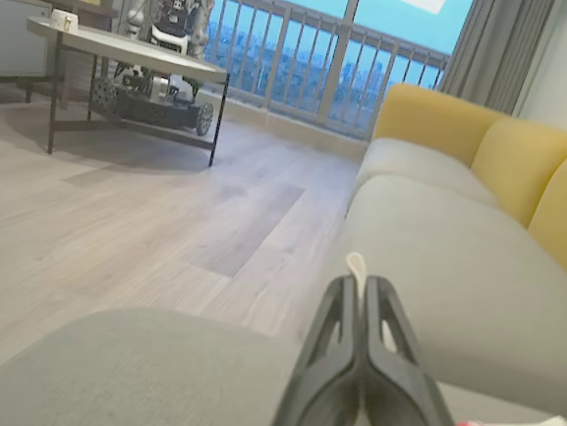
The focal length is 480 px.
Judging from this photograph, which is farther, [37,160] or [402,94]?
[402,94]

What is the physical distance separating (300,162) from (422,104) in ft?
2.50

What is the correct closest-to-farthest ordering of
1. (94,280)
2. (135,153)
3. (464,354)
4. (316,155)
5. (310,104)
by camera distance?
(464,354) → (94,280) → (135,153) → (316,155) → (310,104)

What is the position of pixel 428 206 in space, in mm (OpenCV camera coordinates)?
(390, -19, 1260)

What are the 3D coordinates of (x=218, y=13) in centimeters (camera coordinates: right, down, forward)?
(-45.3, -142.1, 352.4)

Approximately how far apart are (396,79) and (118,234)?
2469 millimetres

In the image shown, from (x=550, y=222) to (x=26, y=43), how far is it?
89.20 inches

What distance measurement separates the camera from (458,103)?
243.9 cm

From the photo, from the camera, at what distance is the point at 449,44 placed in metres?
3.20

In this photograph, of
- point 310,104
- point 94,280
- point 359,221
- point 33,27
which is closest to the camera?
point 359,221

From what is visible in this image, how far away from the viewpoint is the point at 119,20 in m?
2.72

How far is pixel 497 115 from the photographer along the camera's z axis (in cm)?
236.0

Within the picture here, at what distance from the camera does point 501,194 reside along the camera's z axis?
177.4 cm

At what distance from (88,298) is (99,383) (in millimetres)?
794

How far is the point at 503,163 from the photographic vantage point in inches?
74.53

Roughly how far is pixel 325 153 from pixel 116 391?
298.8cm

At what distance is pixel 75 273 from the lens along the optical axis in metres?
1.23

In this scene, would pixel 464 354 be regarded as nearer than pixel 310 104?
Yes

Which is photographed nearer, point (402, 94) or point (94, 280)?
point (94, 280)

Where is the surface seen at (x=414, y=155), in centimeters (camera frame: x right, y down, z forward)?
(57.4, -25.2, 207.1)

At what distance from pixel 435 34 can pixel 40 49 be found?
236.0 cm

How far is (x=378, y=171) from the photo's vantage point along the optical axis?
1.65m

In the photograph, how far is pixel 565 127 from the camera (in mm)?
2096
